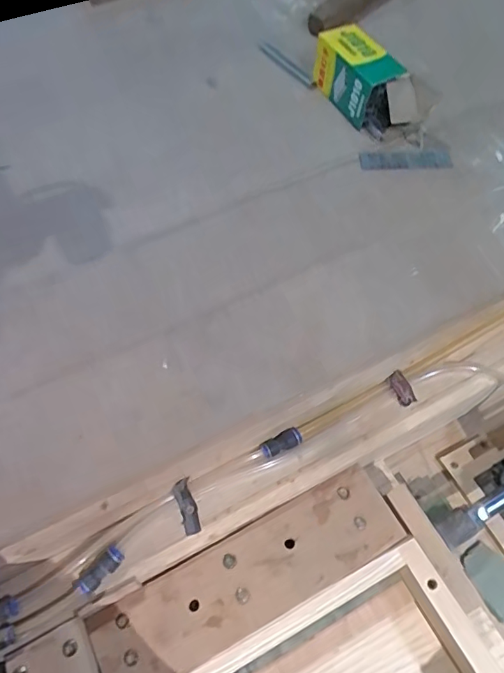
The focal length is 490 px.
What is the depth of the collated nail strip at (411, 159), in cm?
58.2
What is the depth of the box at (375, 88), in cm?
60.0
